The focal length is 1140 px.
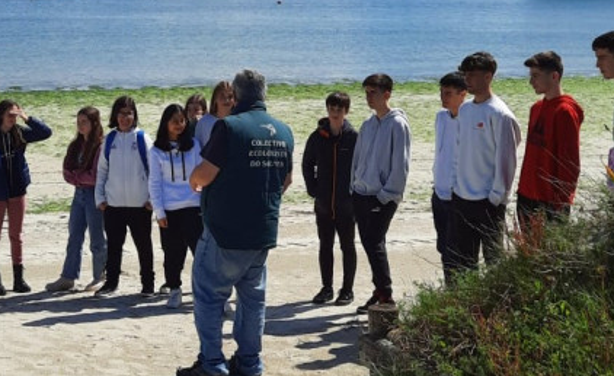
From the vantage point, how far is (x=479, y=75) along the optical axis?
8.16m

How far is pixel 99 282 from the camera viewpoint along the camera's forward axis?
34.3 feet

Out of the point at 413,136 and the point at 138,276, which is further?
the point at 413,136

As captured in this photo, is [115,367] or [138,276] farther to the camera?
[138,276]

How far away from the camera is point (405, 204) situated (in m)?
14.8

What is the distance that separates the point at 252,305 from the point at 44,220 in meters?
6.64

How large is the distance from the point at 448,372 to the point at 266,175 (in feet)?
5.63

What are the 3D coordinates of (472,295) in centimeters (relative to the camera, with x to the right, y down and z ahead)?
(99, 64, 696)

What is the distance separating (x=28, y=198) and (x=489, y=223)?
8484 mm

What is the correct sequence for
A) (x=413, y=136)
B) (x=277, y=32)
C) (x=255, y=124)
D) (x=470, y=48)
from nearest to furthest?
(x=255, y=124) < (x=413, y=136) < (x=470, y=48) < (x=277, y=32)

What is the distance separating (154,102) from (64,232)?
51.4 feet

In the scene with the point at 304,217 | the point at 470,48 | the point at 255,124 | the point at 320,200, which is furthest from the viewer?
the point at 470,48

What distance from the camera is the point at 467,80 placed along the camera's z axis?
27.0 feet

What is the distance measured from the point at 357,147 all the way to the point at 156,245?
3984mm

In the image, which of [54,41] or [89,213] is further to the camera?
[54,41]

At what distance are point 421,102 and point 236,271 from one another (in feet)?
68.3

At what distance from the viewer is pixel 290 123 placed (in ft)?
76.5

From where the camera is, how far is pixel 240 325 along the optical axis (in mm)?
7689

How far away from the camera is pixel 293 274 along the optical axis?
11.2 m

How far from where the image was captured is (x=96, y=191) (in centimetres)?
994

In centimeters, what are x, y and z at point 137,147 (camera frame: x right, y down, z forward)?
(-147, -35, 985)

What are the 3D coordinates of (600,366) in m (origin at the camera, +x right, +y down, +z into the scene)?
(1.50, 0.92, 6.04)

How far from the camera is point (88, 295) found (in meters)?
10.3
